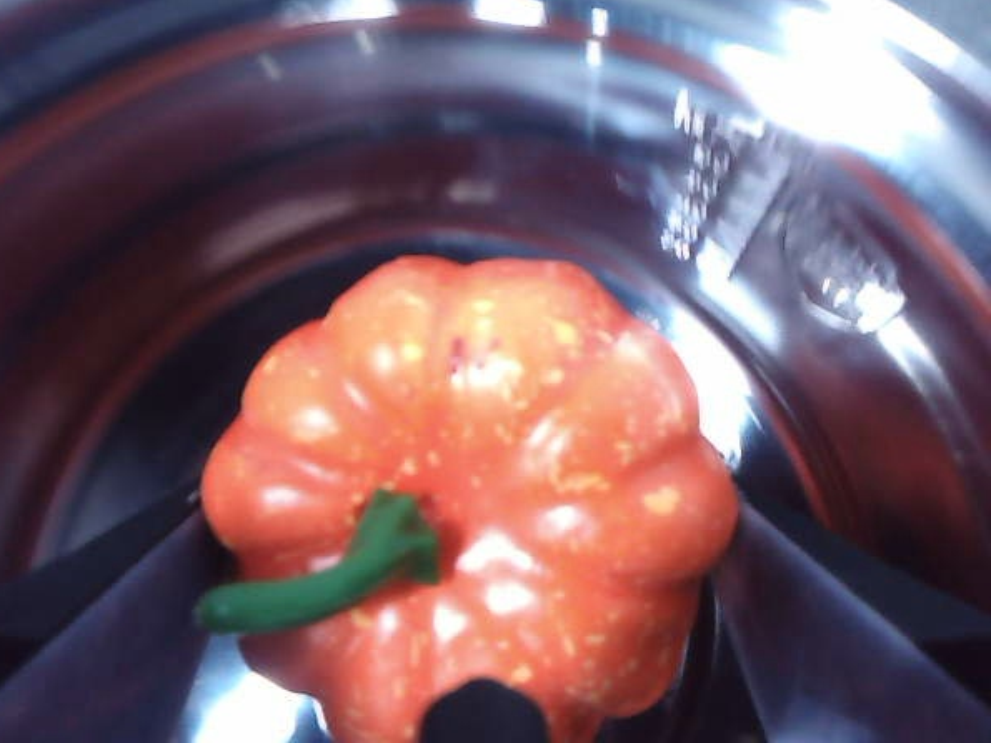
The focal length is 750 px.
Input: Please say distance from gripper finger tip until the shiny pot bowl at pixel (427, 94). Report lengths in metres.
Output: 0.082 meters
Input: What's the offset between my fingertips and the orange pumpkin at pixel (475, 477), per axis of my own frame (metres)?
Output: 0.001 meters to the right, 0.017 meters up and 0.024 meters back
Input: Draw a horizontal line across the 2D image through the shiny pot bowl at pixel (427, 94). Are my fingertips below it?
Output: yes
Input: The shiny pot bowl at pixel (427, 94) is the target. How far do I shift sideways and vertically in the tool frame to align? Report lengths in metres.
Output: 0.009 meters to the left and 0.064 meters up
